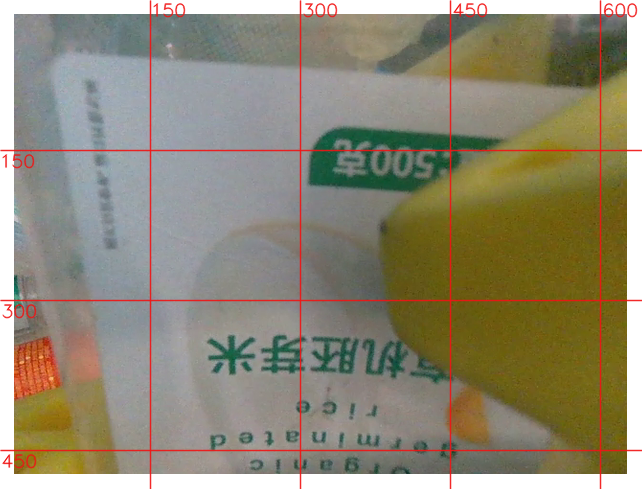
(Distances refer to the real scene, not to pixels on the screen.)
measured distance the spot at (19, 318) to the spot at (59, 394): 22 cm.
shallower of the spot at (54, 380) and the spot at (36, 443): The spot at (36, 443).
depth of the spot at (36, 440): 6 cm.
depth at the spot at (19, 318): 23 cm.
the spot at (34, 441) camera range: 6 cm.
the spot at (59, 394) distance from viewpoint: 7 cm.
